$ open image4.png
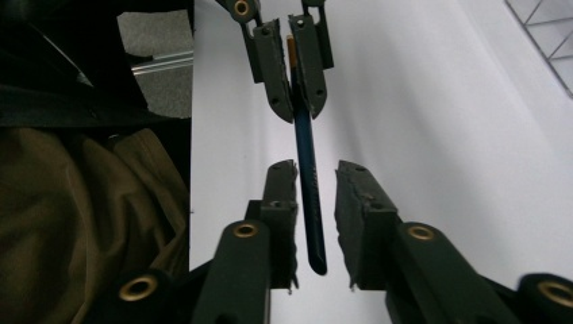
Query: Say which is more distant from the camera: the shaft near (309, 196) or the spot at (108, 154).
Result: spot at (108, 154)
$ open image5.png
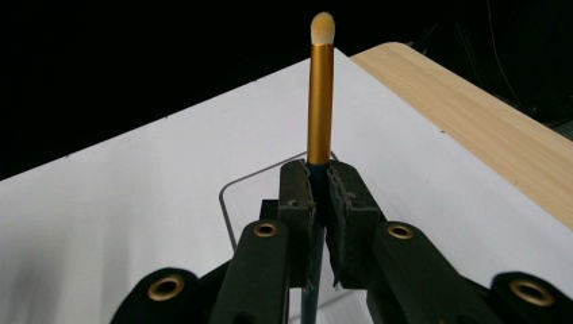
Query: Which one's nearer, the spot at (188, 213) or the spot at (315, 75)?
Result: spot at (315, 75)
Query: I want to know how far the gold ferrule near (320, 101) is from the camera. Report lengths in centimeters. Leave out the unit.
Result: 8.9
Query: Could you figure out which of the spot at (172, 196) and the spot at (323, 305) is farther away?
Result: spot at (172, 196)
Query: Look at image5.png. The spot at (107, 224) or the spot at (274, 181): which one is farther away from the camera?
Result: spot at (107, 224)
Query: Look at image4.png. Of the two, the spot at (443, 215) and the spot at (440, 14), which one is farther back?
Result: spot at (440, 14)
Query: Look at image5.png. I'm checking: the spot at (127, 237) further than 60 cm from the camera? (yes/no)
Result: no
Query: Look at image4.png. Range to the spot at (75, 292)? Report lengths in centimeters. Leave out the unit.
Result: 24.5
